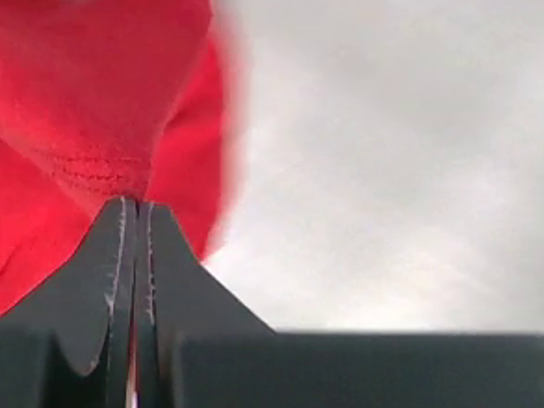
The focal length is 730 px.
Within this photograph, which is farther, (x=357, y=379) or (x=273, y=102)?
(x=273, y=102)

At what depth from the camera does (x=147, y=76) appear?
0.313 m

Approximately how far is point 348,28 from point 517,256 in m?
0.148

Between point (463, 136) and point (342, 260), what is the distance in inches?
3.36

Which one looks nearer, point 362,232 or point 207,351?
point 207,351

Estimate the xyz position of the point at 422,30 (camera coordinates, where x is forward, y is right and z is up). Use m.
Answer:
(0.355, 0.071, 0.083)

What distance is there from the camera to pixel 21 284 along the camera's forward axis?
0.338 meters

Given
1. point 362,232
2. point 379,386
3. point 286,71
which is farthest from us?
point 362,232

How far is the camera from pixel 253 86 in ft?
1.145

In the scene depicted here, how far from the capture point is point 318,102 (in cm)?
35.7

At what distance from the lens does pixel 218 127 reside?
1.125 ft

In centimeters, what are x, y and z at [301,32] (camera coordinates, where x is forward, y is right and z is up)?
(34.5, 1.4, 8.1)

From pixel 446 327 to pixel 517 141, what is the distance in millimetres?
102

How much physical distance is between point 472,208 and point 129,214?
0.935 ft

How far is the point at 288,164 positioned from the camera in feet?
1.193

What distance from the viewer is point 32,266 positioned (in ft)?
1.106

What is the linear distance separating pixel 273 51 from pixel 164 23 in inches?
2.26

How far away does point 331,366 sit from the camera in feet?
0.116

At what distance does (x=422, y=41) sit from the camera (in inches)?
14.05

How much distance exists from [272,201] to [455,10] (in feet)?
0.415

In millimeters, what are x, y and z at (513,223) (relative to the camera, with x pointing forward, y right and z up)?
(393, 120, -9)

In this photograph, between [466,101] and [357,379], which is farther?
[466,101]

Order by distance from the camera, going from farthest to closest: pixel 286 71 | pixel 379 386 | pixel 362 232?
pixel 362 232
pixel 286 71
pixel 379 386
